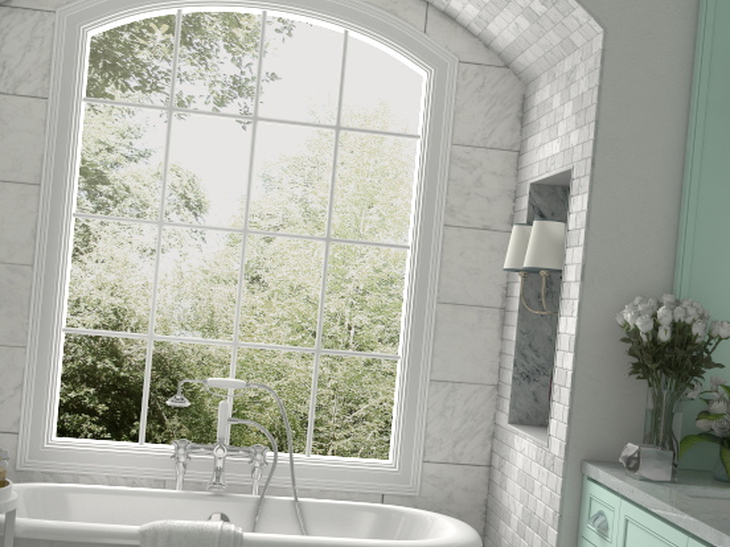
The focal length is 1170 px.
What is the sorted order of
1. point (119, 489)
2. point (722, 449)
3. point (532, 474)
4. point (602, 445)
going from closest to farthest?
point (722, 449) < point (602, 445) < point (532, 474) < point (119, 489)

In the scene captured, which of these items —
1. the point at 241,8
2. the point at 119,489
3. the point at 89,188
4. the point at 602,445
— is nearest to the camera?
the point at 602,445

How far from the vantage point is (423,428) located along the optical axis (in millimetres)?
5472

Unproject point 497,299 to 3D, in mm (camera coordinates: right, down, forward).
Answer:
(630, 122, 5522)

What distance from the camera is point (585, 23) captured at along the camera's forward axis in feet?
14.5

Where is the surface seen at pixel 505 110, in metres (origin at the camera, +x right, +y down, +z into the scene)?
(0.67, -0.77, 5.53)

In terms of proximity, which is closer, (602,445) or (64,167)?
(602,445)

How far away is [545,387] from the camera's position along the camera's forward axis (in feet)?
17.2

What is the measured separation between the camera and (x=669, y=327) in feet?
13.2

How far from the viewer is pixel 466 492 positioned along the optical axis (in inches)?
216

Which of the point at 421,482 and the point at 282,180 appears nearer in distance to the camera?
the point at 421,482

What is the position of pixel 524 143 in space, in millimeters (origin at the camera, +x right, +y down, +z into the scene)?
(744, -606, 5455)

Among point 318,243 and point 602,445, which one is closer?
point 602,445

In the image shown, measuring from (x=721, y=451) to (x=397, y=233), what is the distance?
269 inches

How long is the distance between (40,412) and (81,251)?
520cm

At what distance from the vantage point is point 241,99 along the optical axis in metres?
10.5

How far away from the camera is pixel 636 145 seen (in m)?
4.35

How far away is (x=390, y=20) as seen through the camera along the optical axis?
5.48 meters

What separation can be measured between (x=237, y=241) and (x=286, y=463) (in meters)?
5.25

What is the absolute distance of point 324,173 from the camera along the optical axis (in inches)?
416

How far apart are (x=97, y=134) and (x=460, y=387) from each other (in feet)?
19.2

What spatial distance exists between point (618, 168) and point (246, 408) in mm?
6635

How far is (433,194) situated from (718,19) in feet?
5.36
